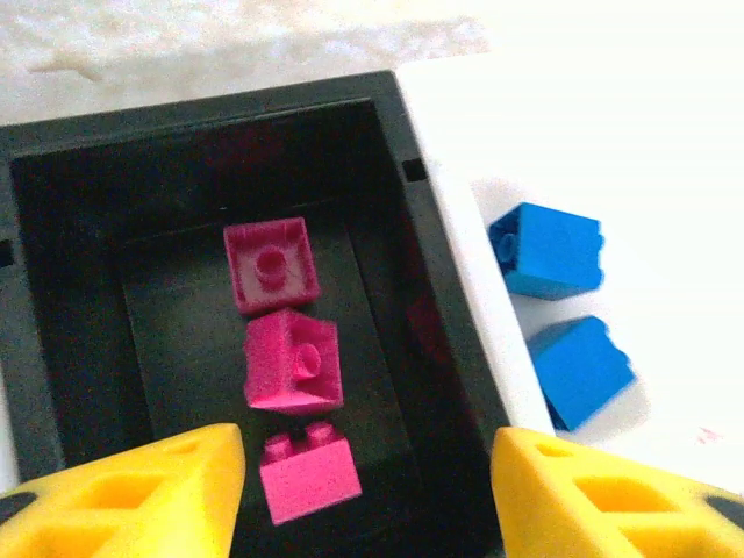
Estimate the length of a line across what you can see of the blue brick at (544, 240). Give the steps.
Real size ~ 4.2 cm
Endpoints: (543, 298), (546, 208)
Apparent size = sqrt((546 - 543)**2 + (298 - 208)**2) = 90 px
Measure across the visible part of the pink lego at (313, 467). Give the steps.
Real size ~ 3.1 cm
Endpoints: (263, 484), (351, 456)
Apparent size = sqrt((351 - 263)**2 + (484 - 456)**2) = 92 px
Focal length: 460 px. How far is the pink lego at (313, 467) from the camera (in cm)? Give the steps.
Depth = focal length * real size / apparent size = 460 * 3.1 / 92 = 15.5 cm
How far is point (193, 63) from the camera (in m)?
0.216
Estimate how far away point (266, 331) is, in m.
0.167
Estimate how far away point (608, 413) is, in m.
0.216
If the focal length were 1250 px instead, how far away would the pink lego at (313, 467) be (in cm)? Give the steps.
Depth = focal length * real size / apparent size = 1250 * 3.1 / 92 = 42.1 cm
